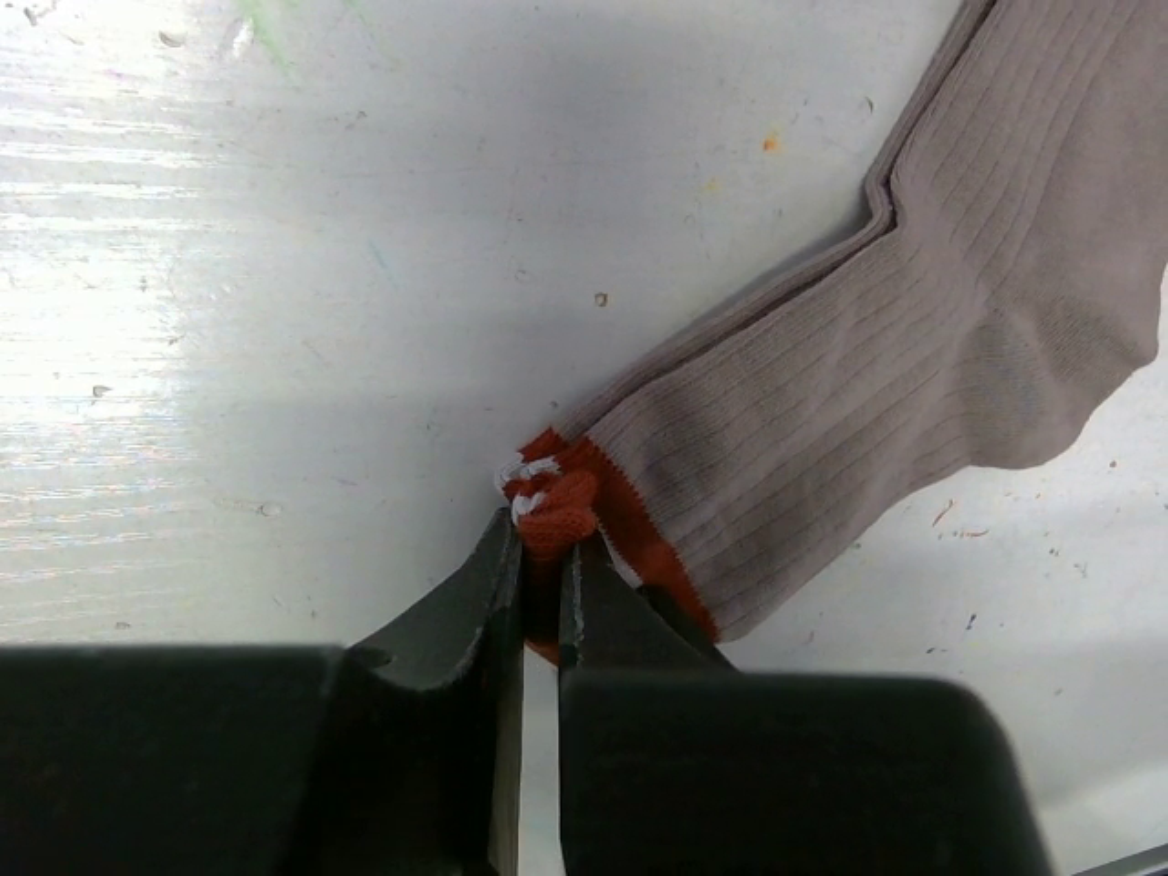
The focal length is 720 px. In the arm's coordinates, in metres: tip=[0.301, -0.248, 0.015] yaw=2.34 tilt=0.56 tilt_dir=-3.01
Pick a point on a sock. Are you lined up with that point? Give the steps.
Sock: at (959, 338)
Where the gripper would land: (542, 510)
Offset right in the image ≈ 0.101 m
Offset up in the image ≈ 0.031 m
Image right, in the arm's axes = (cos(yaw), sin(yaw)) = (cos(2.34), sin(2.34)) = (-0.696, 0.718)
Image up, in the arm's axes = (-sin(yaw), cos(yaw)) = (-0.718, -0.696)
Move = offset right × image right + offset up × image up = 0.101 × (-0.696, 0.718) + 0.031 × (-0.718, -0.696) = (-0.093, 0.051) m
Target = tip + move = (0.301, -0.248) + (-0.093, 0.051) = (0.208, -0.197) m
Distance to move = √((-0.093)² + 0.051²) = 0.106 m
Lined up (within 0.02 m)? 0.106 ≥ 0.02, so no
